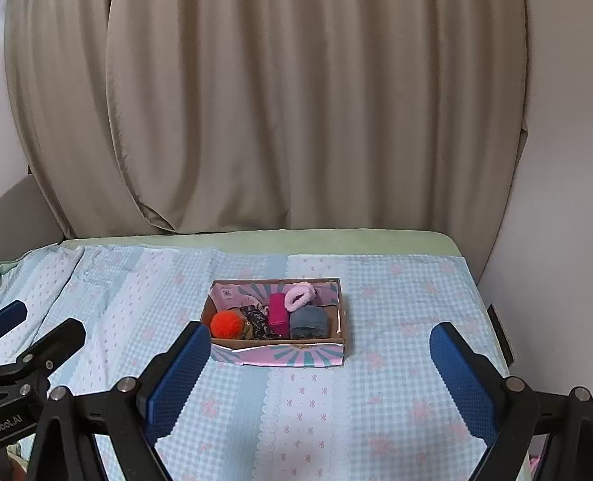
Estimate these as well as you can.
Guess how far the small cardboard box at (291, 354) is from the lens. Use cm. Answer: 52.0 centimeters
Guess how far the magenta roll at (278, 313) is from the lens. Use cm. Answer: 60.4 centimeters
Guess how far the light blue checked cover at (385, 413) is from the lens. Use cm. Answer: 43.4 centimeters
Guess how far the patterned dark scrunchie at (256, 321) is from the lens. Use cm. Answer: 59.6 centimeters
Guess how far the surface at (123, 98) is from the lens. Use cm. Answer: 68.4 centimeters
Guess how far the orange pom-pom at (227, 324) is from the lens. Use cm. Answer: 56.5 centimeters
